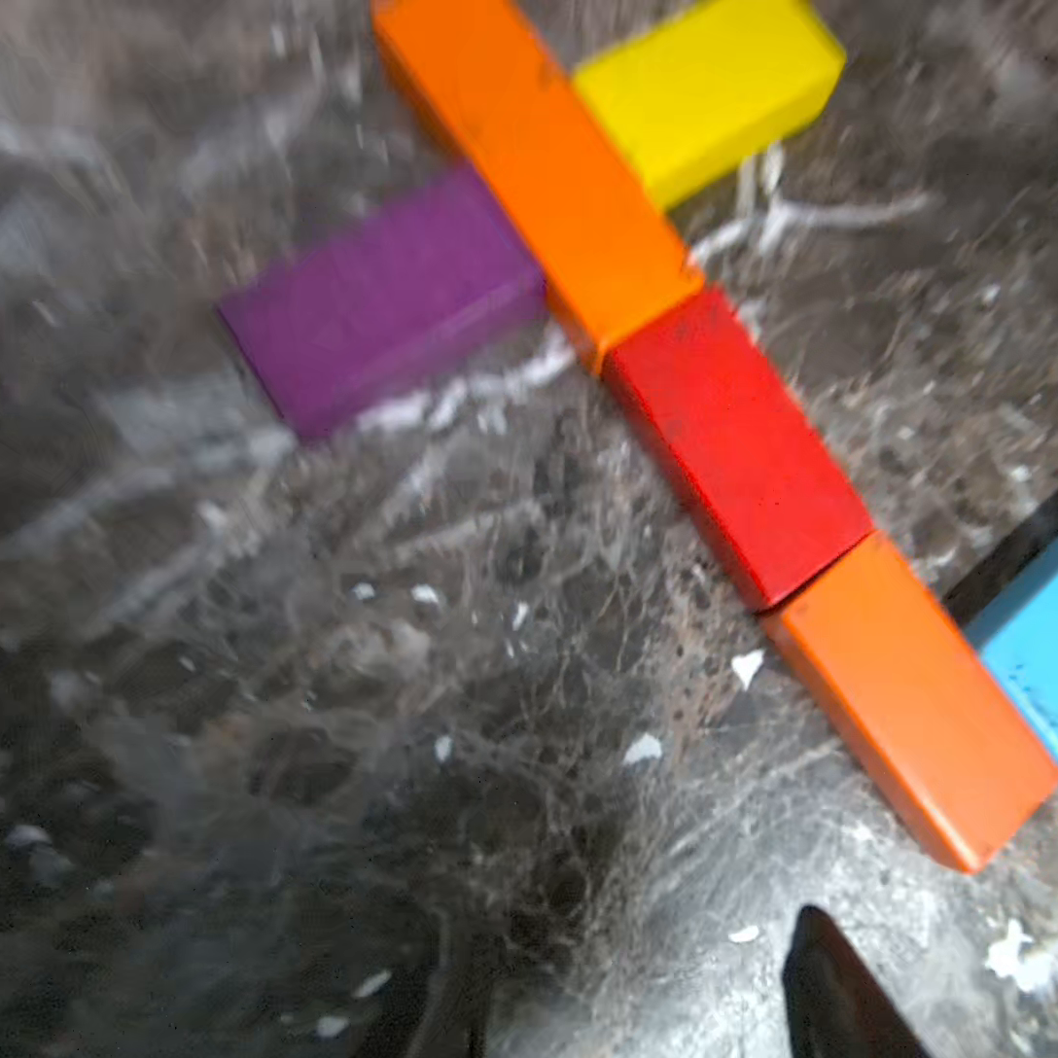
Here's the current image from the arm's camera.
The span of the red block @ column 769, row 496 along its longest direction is sixty millimetres.
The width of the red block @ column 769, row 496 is thirty-one millimetres.
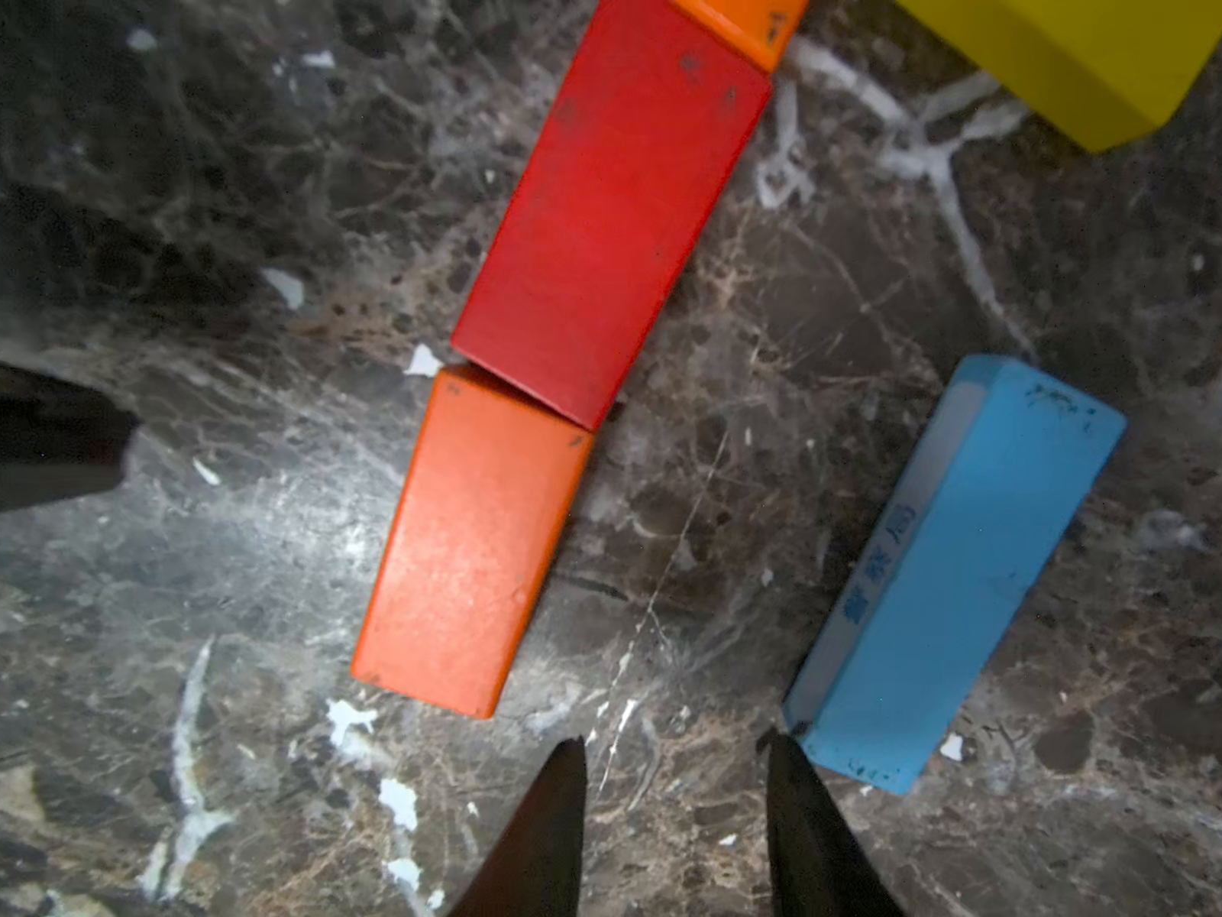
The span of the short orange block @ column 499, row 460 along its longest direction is sixty-one millimetres.
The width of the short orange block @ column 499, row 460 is twenty-nine millimetres.
